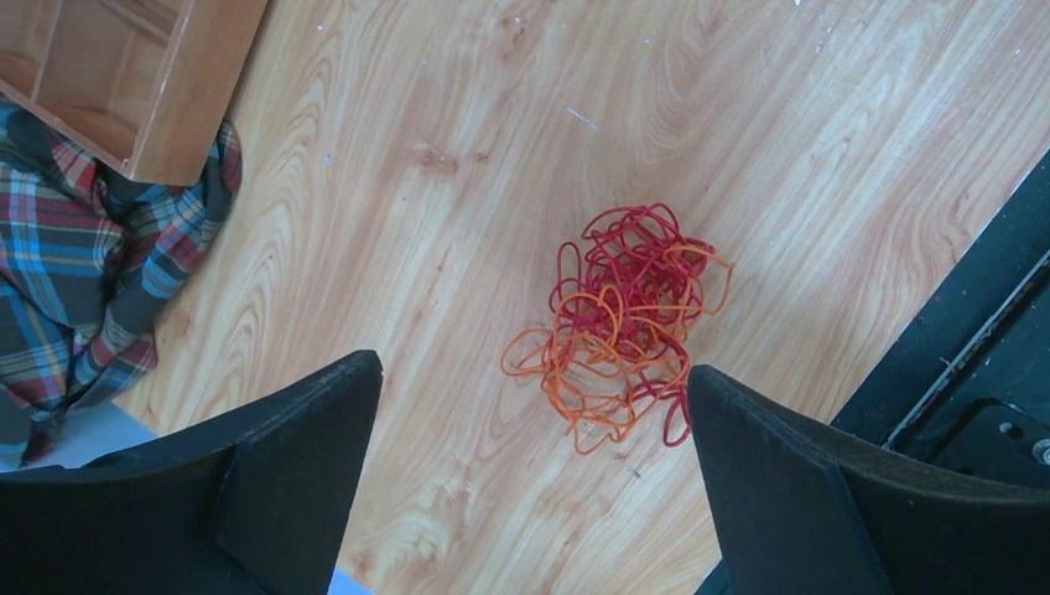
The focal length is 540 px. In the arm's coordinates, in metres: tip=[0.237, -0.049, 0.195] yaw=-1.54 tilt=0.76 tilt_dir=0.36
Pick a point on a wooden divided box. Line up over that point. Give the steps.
Wooden divided box: pixel (121, 67)
Going straight down, the gripper lands at: (622, 292)
Offset right in the image ≈ -0.351 m
Offset up in the image ≈ 0.140 m
Image right, in the arm's axes = (cos(yaw), sin(yaw)) = (cos(-1.54), sin(-1.54)) = (0.031, -1.000)
Image up, in the arm's axes = (-sin(yaw), cos(yaw)) = (1.000, 0.031)
Move = offset right · image right + offset up · image up = -0.351 · (0.031, -1.000) + 0.140 · (1.000, 0.031) = (0.129, 0.355) m
Target = tip + move = (0.237, -0.049) + (0.129, 0.355) = (0.366, 0.306) m
Length of the move = √(0.129² + 0.355²) = 0.378 m
Lined up already (within 0.02 m)? 0.378 ≥ 0.02, so no
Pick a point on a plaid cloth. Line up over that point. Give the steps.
Plaid cloth: pixel (107, 236)
Going straight down, the gripper lands at: (622, 292)
Offset right in the image ≈ -0.351 m
Offset up in the image ≈ 0.024 m
Image right, in the arm's axes = (cos(yaw), sin(yaw)) = (cos(-1.54), sin(-1.54)) = (0.031, -1.000)
Image up, in the arm's axes = (-sin(yaw), cos(yaw)) = (1.000, 0.031)
Move = offset right · image right + offset up · image up = -0.351 · (0.031, -1.000) + 0.024 · (1.000, 0.031) = (0.013, 0.352) m
Target = tip + move = (0.237, -0.049) + (0.013, 0.352) = (0.250, 0.303) m
Length of the move = √(0.013² + 0.352²) = 0.352 m
Lined up already (within 0.02 m)? 0.352 ≥ 0.02, so no
